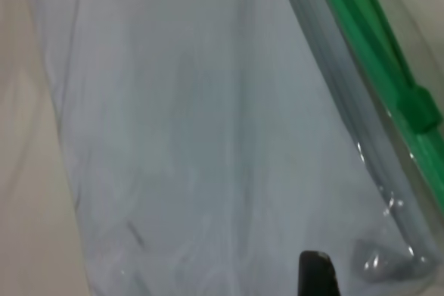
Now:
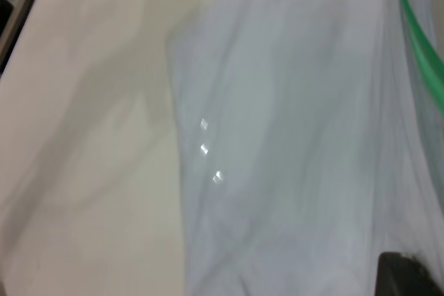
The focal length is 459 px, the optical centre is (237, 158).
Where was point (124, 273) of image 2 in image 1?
[61, 236]
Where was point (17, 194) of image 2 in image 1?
out of view
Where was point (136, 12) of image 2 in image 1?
out of view
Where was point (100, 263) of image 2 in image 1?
[40, 238]
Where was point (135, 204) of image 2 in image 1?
[50, 167]
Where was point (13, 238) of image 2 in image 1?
out of view
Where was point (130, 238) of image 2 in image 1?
[56, 201]
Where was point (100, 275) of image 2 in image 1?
[43, 249]
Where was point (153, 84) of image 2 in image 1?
[28, 47]
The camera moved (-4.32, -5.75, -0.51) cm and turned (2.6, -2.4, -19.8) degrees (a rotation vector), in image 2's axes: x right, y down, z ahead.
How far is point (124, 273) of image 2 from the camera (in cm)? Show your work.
Match in image 1: (61, 236)
Lens distortion: small
Without the rotation = (61, 236) rotated by (-2.6, 2.4, 19.8) degrees = (62, 195)
Disparity in y = 195 - 273 = -78 px
Pixels from centre = 195 - 158 = 37 px
Depth = (focal length · move down - pixels from centre · move ahead) / disparity = (459 · (-5.75) - 37 · (-0.51)) / (-78) = (-2639.25 - (-18.87)) / (-78) = -2620.38 / (-78) = 33.6 cm
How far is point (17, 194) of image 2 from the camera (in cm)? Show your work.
Match in image 1: out of view, so can't triangulate
Depth by eye ≈ 52.0 cm
